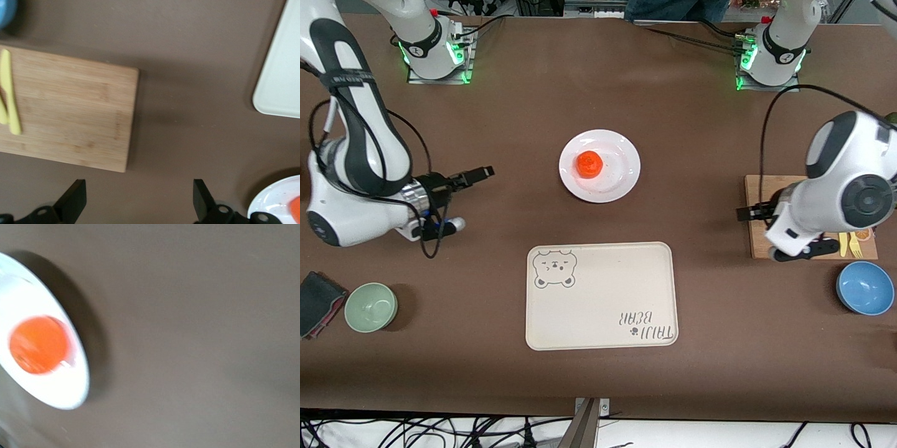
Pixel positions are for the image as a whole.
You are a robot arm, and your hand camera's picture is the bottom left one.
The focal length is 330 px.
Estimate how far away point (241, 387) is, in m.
0.286
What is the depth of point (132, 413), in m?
0.415
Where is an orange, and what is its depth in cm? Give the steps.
Location: (39, 344)
Edge pixels: (27, 320), (52, 370)
Span in the image = √((52 - 27)² + (370 - 320)²) = 56 px
Real span ≈ 6.6 cm
Depth = focal length · real span / span in the image = 330 · 6.6 / 56 = 38.9 cm
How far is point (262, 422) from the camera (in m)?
0.291
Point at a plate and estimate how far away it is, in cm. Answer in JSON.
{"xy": [0, 289], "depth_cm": 42.4}
